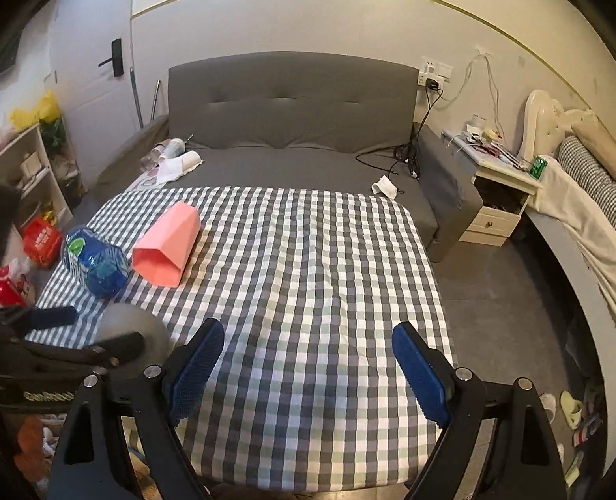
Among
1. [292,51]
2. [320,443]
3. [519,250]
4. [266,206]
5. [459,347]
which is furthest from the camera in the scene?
[519,250]

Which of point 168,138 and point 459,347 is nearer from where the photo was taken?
point 459,347

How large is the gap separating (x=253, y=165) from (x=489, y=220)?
1.13 meters

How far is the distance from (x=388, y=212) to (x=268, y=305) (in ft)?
0.78

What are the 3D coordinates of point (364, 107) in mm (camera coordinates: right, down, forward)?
(239, -608, 894)

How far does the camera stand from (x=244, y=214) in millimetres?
345

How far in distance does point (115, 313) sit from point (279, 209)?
0.26 m

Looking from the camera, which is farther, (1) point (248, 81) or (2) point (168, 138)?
(2) point (168, 138)

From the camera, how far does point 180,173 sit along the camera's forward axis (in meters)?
0.81

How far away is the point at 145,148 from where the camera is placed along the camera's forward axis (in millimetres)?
864

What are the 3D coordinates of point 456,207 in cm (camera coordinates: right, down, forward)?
(45.4, -13.2, 63.8)

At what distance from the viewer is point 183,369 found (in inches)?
2.74

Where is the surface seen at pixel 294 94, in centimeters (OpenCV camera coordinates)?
(-5.9, -65.7, 88.0)

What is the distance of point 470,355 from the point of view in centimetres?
67.9

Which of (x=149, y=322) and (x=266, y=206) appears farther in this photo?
(x=266, y=206)

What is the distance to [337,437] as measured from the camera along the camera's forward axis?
0.15 metres

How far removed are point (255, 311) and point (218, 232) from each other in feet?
0.47

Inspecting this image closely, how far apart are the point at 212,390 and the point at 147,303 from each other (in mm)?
132

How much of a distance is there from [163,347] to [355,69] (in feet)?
3.58

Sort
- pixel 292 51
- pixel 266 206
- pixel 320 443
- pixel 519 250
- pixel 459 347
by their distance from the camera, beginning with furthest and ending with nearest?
1. pixel 519 250
2. pixel 292 51
3. pixel 459 347
4. pixel 266 206
5. pixel 320 443

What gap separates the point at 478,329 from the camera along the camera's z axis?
29.58 inches

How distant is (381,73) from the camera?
79.4cm

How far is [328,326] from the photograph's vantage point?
22.7cm
